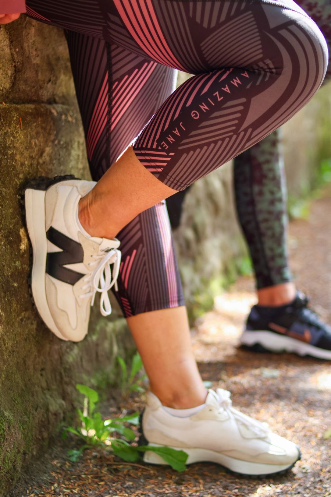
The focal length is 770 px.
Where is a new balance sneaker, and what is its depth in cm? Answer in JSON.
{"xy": [66, 257], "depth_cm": 120.6}
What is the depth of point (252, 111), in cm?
108.8
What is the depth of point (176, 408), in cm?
125.6
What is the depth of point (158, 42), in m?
1.087
